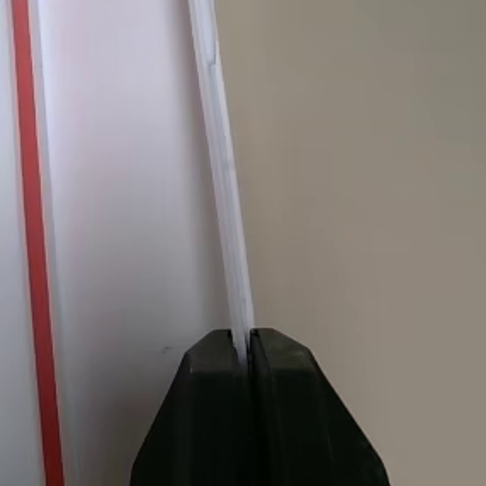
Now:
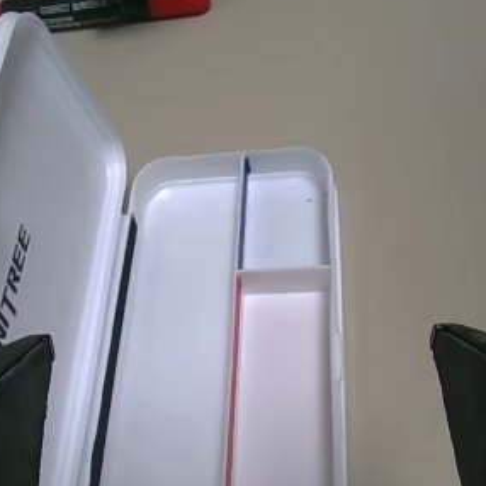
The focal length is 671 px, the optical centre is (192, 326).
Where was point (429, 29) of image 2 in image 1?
out of view
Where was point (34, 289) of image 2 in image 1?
out of view
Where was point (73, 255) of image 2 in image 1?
out of view
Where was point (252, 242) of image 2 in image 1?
out of view
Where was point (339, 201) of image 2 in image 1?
out of view
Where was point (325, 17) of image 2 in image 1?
out of view
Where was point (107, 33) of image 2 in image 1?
out of view
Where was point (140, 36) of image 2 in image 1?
out of view
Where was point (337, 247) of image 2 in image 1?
out of view
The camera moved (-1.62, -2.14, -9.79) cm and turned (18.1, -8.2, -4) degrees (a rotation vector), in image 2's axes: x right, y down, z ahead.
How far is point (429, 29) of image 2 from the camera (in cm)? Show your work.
Same point in image 1: out of view, so can't triangulate
Depth ~ 31.9 cm
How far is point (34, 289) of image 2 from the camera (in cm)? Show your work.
Same point in image 1: out of view, so can't triangulate
Depth ~ 22.6 cm
